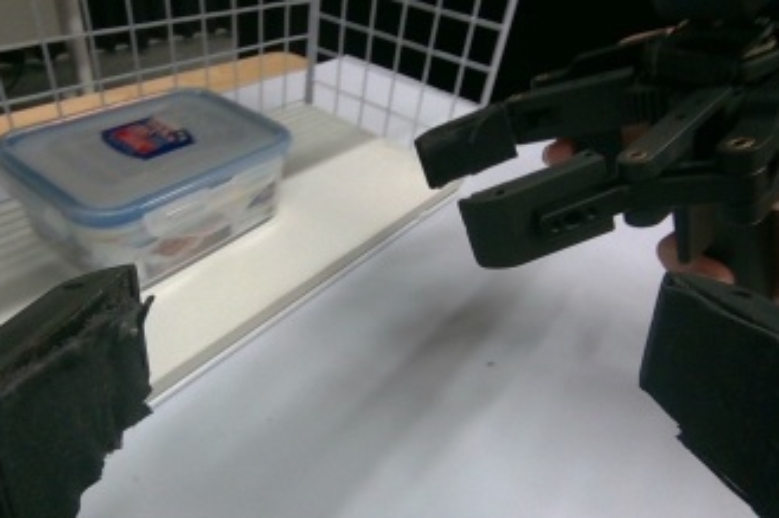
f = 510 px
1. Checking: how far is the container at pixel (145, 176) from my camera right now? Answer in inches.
8.8 inches
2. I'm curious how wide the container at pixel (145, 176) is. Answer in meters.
0.120 meters
